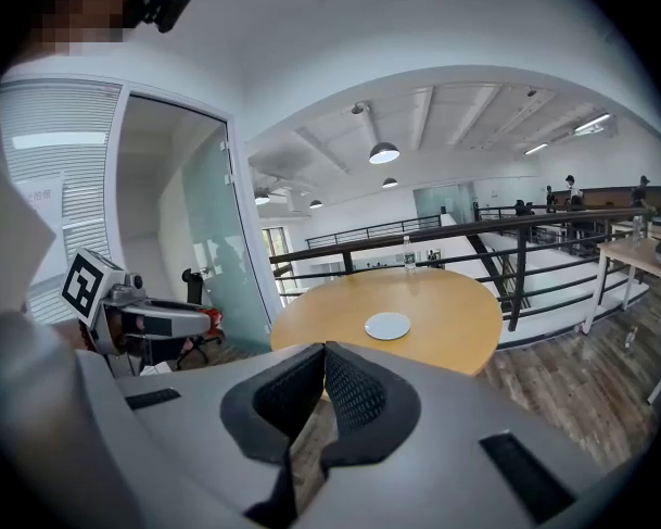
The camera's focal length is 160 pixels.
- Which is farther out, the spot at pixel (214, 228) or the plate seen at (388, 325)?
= spot at pixel (214, 228)
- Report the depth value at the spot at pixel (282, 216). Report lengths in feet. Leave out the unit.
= 19.8
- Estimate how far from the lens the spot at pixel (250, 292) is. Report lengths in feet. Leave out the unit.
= 4.7
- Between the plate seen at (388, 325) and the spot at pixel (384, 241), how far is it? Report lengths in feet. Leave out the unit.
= 2.4
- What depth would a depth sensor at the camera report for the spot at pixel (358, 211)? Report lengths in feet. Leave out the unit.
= 22.1
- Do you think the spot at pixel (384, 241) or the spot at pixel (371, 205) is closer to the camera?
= spot at pixel (384, 241)
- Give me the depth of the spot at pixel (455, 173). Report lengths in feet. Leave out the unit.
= 16.1
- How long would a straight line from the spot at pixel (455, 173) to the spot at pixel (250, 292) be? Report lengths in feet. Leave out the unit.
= 24.9
